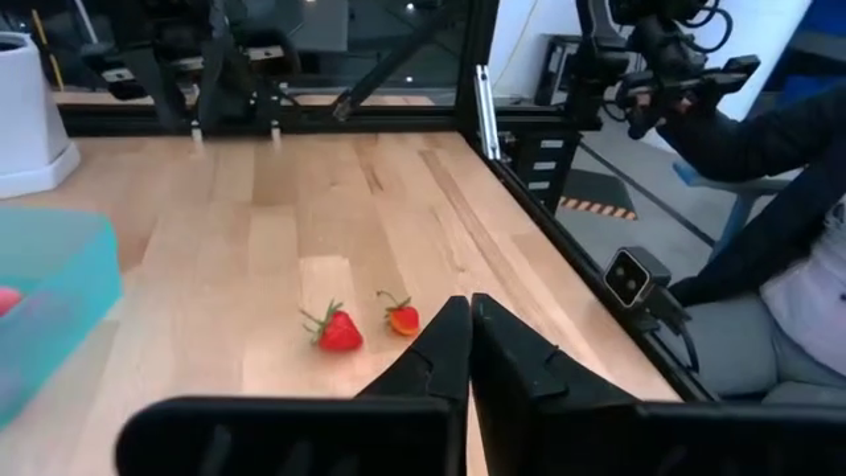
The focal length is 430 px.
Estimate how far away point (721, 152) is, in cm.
65.4
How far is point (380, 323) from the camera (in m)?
0.373
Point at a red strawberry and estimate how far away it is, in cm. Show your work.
Pixel: (339, 337)
Edges: (327, 311), (339, 351)
Size in the image = √((339 − 327)² + (351 − 311)²) = 42 px
Physical size ≈ 3.2 cm
Depth = focal length × physical size ÷ size in the image = 430 × 3.2 ÷ 42 = 32.8 cm
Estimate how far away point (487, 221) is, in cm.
52.7
